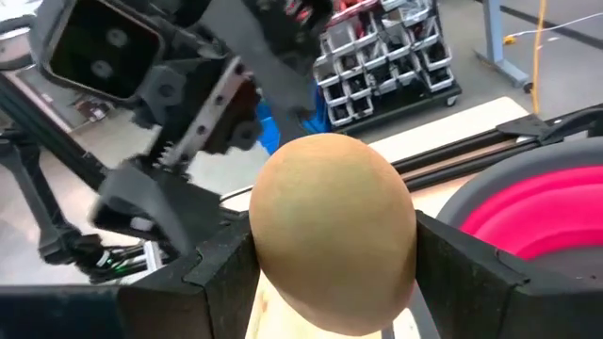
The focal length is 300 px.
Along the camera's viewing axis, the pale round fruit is 3 inches out.
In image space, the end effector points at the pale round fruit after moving up.
